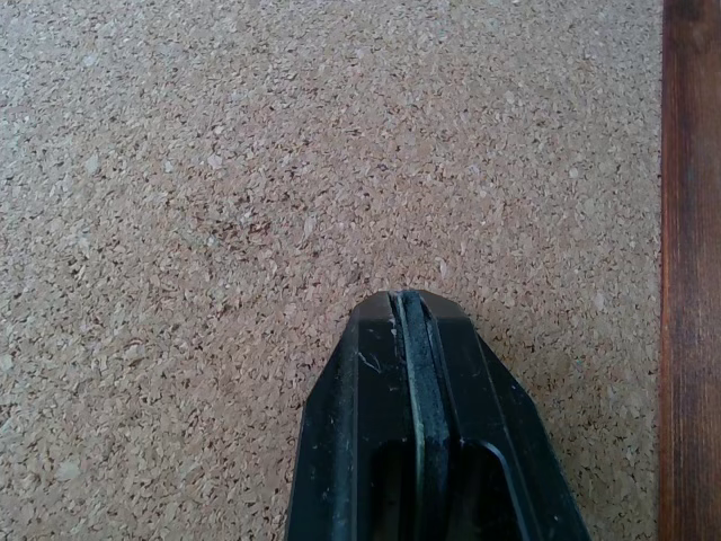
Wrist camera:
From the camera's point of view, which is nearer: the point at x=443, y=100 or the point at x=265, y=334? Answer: the point at x=265, y=334
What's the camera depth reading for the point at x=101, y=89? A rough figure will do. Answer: approx. 5 inches
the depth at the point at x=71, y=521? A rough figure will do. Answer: approx. 4 inches
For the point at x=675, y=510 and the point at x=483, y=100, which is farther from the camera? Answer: the point at x=483, y=100
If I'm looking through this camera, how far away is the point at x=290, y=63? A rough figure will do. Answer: approx. 5 inches
